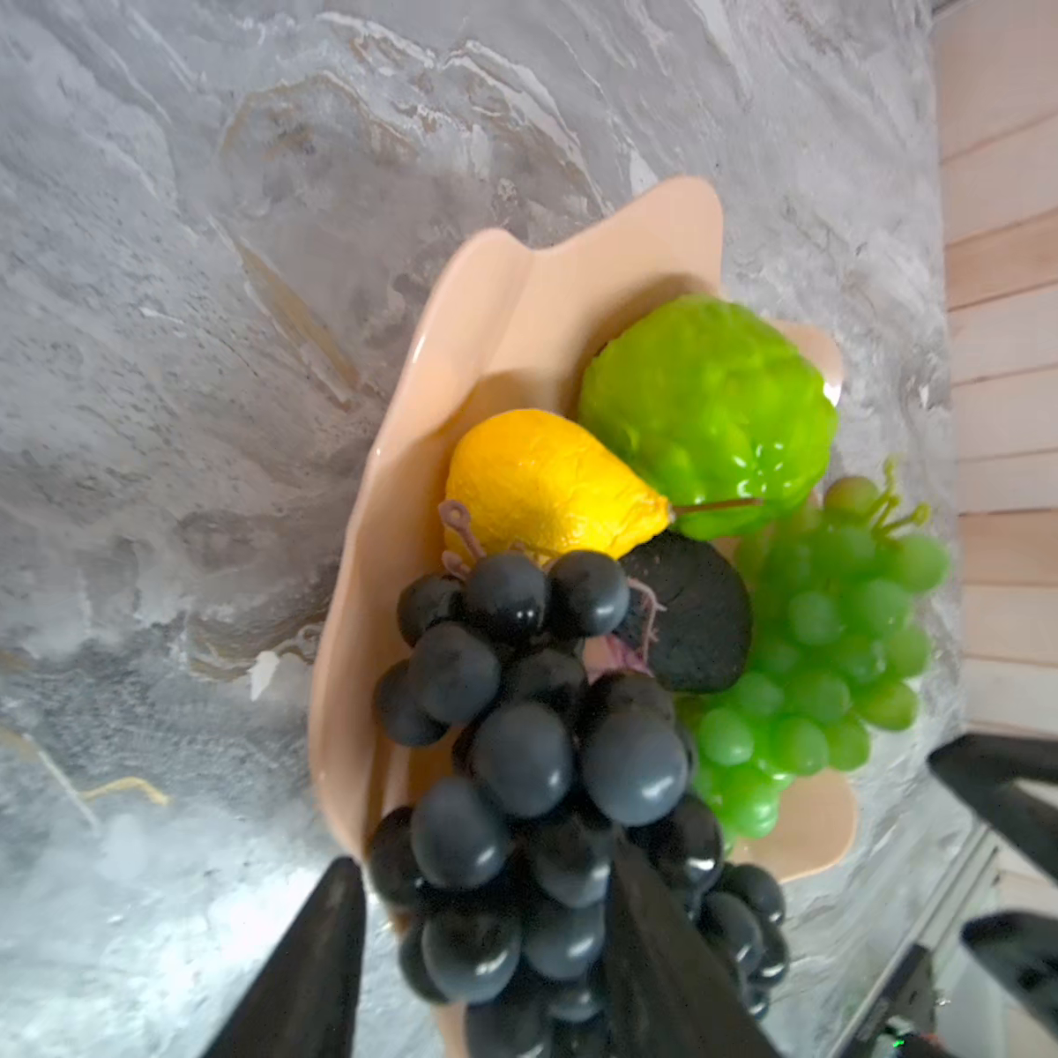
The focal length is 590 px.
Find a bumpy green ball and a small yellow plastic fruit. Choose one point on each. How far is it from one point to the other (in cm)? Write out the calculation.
Bumpy green ball: at (704, 402), depth: about 16.7 cm
Small yellow plastic fruit: at (550, 494), depth: about 15.0 cm
Gap across the image: about 5.2 cm
Depth gap = 16.7 - 15.0 = 1.7 cm
Total distance = sqrt(gap across the image^2 + depth gap^2) = sqrt(5.2^2 + 1.7^2) = 5.5 cm
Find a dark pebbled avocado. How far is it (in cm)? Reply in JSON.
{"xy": [697, 659], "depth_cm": 20.1}
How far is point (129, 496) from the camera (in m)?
0.149
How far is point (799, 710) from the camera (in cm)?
20.0
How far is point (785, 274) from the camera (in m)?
0.348
